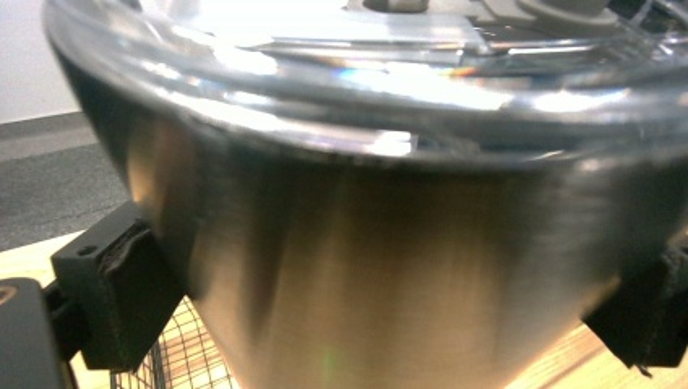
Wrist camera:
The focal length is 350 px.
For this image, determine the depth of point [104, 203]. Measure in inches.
47.2 inches
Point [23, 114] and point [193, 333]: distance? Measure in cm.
166.4 centimetres
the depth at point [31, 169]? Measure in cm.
129.8 centimetres
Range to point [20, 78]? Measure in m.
1.322 metres
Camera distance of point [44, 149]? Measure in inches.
54.3 inches
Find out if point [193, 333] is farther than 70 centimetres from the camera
no
